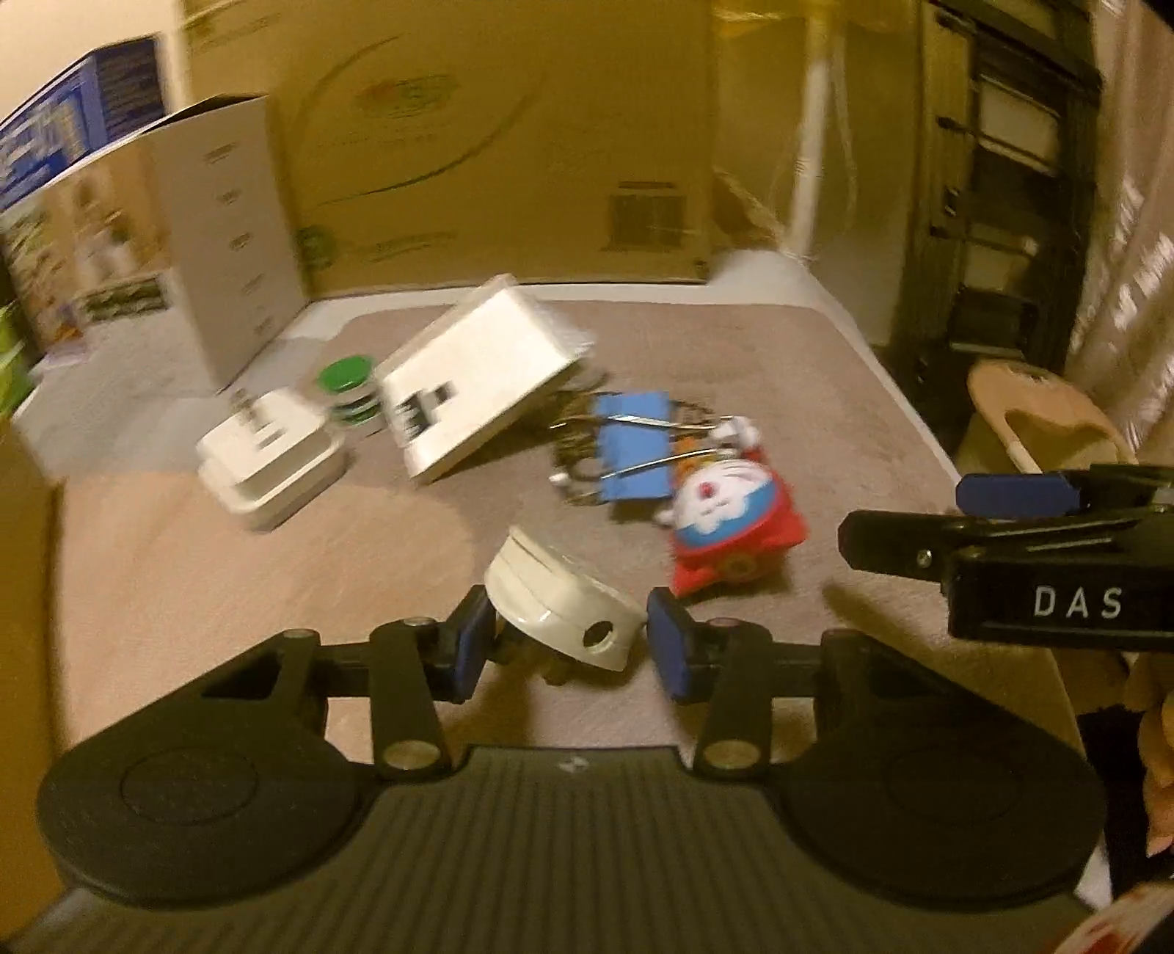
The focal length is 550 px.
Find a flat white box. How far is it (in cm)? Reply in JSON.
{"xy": [478, 386], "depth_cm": 25.2}
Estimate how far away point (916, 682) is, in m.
0.071
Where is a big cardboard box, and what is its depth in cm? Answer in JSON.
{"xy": [514, 147], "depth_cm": 32.1}
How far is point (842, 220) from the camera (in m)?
0.732
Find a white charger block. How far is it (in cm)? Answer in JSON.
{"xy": [268, 463], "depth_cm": 20.9}
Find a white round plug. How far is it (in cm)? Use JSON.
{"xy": [562, 606], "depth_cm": 13.4}
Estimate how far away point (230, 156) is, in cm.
26.5
